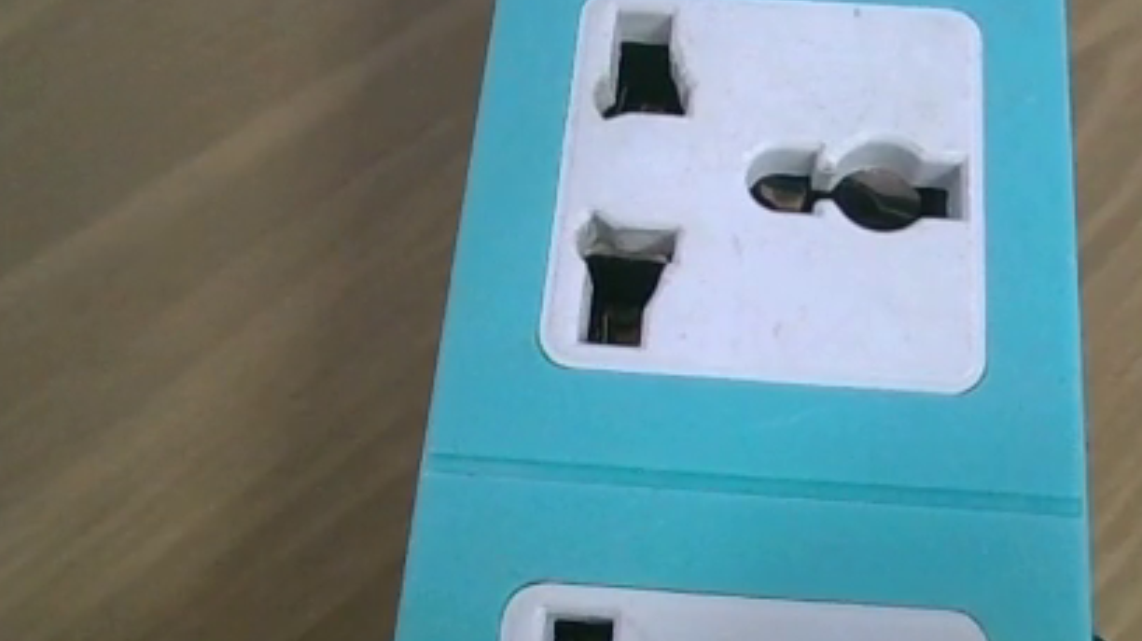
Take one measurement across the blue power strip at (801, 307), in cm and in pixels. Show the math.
Physical size ~ 4.6 cm
Opposite edges: (449, 307), (1076, 307)
Size in the image = 1076 - 449 = 627 px
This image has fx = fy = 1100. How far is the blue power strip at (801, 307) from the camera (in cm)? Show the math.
Distance = focal length * physical size / size in the image = 1100 * 4.6 / 627 = 8.1 cm
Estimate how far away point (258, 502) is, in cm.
10.6
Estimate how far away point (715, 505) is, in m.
0.076
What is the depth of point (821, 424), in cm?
7.8
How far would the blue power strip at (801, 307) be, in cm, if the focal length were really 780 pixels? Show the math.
Distance = focal length * physical size / size in the image = 780 * 4.6 / 627 = 5.7 cm
